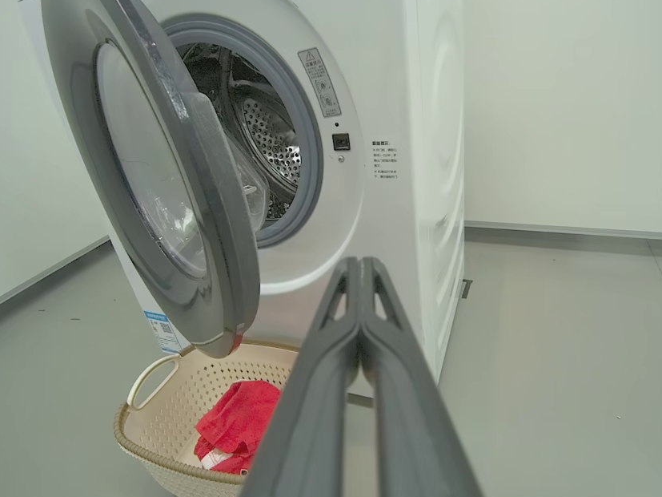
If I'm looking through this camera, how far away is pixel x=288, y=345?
Maybe 637 millimeters.
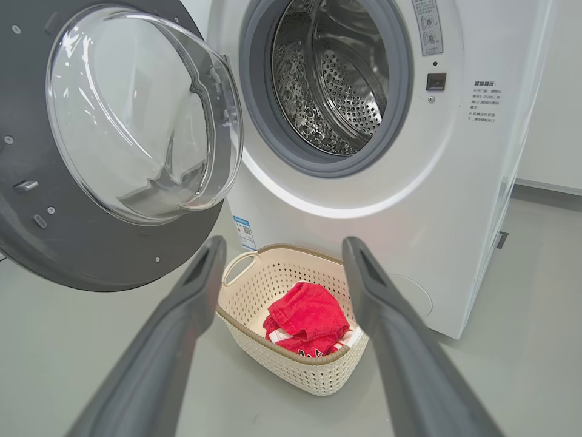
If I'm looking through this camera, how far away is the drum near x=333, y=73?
Maybe 528 millimeters.
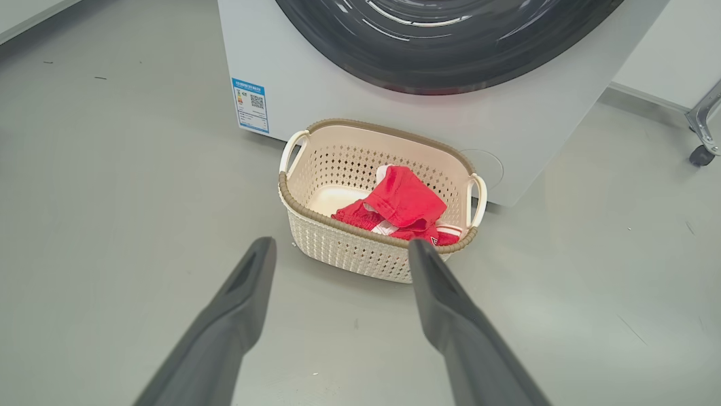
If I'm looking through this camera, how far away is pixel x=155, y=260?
Maybe 438 millimeters.
